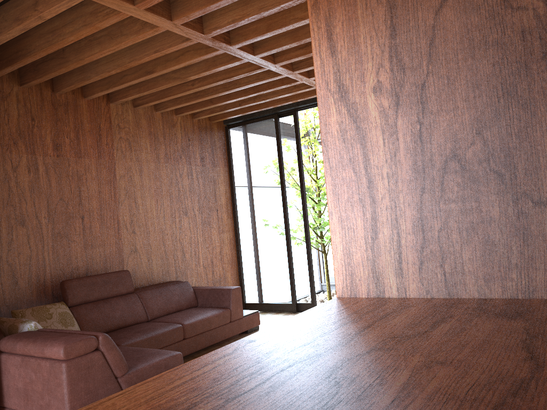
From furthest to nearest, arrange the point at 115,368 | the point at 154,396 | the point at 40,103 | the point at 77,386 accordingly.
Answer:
the point at 40,103
the point at 115,368
the point at 77,386
the point at 154,396

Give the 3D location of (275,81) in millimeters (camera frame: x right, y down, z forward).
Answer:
(-55, -1179, 4419)

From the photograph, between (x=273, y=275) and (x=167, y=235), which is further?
(x=273, y=275)

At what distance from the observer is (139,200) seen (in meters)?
4.59

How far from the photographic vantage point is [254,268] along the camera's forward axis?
5656 millimetres

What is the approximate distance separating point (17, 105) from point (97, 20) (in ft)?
4.51

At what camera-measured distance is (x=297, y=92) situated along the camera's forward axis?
4.65m

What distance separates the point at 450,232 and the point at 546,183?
0.15 meters

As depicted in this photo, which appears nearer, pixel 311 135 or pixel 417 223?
pixel 417 223

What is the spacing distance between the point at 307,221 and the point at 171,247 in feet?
4.94

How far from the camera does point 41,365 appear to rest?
2.40m

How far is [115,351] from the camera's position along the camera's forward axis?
255 cm

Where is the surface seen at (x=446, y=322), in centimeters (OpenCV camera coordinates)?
(20, 14, 58)

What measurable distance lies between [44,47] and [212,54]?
3.58 ft

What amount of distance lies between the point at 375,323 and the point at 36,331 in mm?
2659

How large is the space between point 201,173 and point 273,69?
73.6 inches

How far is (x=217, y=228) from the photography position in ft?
18.1

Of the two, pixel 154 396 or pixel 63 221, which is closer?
pixel 154 396

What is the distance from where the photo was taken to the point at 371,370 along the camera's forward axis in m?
0.43

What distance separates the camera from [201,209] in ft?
17.5

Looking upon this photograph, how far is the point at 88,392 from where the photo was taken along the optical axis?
2.40 metres

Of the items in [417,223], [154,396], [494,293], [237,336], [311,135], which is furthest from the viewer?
[311,135]

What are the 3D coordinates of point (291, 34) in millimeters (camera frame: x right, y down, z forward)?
(75, -1223, 3341)
